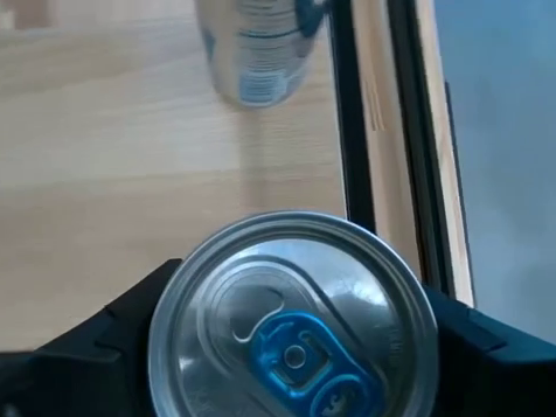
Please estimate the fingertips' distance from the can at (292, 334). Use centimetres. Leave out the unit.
4.0
